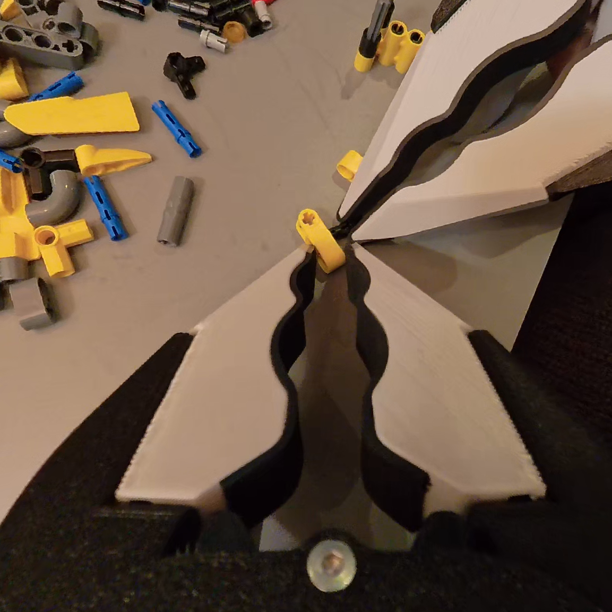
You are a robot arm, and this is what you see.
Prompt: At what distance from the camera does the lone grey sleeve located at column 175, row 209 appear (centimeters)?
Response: About 14.7 centimeters.

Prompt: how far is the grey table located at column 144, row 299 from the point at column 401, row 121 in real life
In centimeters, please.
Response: My estimate is 10.2 centimeters.

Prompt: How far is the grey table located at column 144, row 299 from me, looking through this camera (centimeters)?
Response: 14.8 centimeters.

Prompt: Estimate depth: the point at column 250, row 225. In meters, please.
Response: About 0.156 meters.

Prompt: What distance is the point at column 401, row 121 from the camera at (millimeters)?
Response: About 131 millimeters from the camera.

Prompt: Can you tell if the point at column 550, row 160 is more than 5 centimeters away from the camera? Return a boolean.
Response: true

